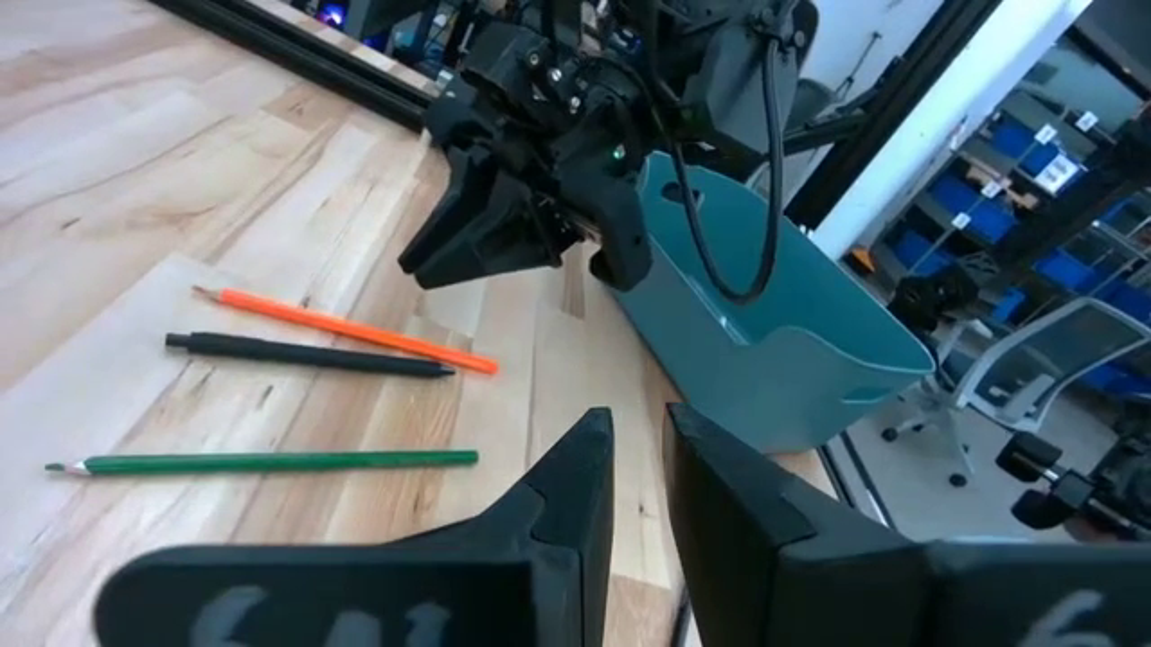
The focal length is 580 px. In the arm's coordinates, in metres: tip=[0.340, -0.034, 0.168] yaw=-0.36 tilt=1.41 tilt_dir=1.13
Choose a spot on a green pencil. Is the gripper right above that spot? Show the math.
Green pencil: at (162, 464)
Going straight down, the gripper lands: below the picture
Error right in the picture ≈ -0.112 m
Error up in the picture ≈ 0.085 m
Picture right, in the arm's axes = (cos(yaw), sin(yaw)) = (cos(-0.36), sin(-0.36)) = (0.936, -0.352)
Picture up, in the arm's axes = (-sin(yaw), cos(yaw)) = (0.352, 0.936)
Move = error right · picture right + error up · picture up = -0.112 · (0.936, -0.352) + 0.085 · (0.352, 0.936) = (-0.075, 0.119) m
New position = tip + move = (0.340, -0.034) + (-0.075, 0.119) = (0.265, 0.085) m
Length of the move = √((-0.075)² + 0.119²) = 0.141 m
Lined up (within 0.02 m)? 0.141 ≥ 0.02, so no
